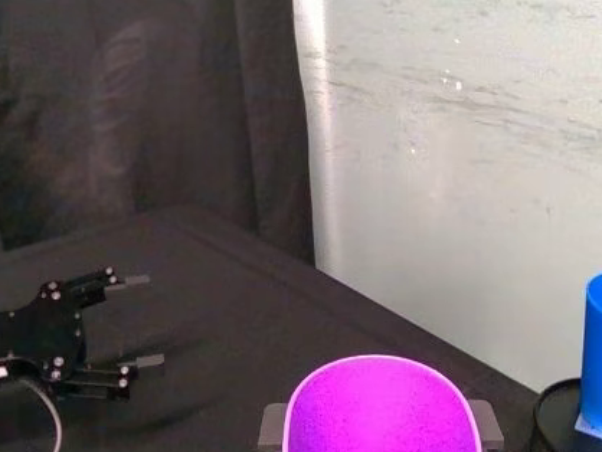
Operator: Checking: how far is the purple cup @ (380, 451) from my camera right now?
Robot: ~16.6 centimetres
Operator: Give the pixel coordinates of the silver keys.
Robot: The camera can't see the silver keys from here.
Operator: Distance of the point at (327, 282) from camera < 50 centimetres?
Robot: No
